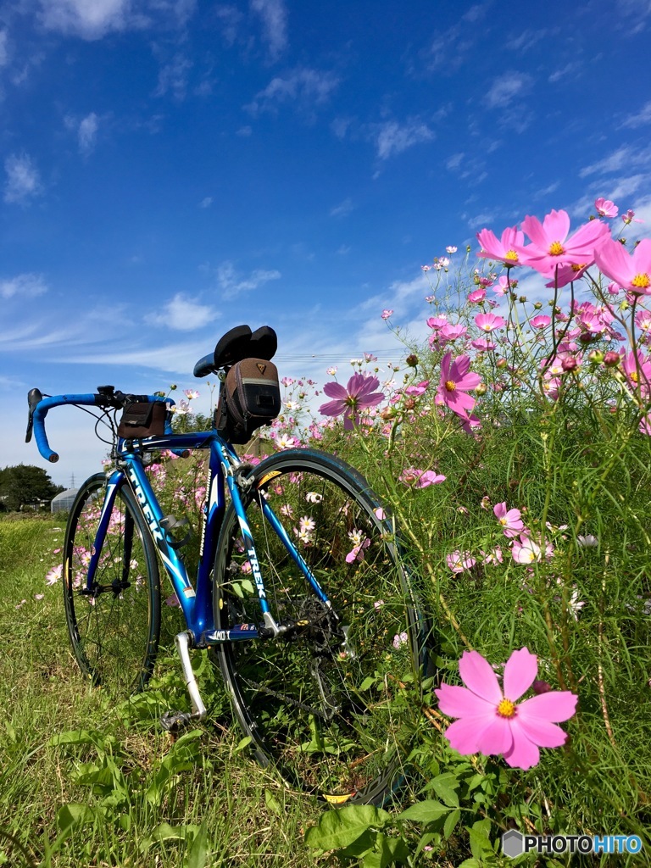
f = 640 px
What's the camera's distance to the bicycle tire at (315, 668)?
The z-distance from the camera to the bicycle tire at (315, 668) is 110.8 cm.
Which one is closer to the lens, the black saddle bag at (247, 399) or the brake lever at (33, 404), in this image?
In the depth comparison of the black saddle bag at (247, 399) and the brake lever at (33, 404), the closer one is the black saddle bag.
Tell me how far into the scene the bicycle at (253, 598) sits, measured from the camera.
The z-distance from the camera to the bicycle at (253, 598) is 137.7 cm.
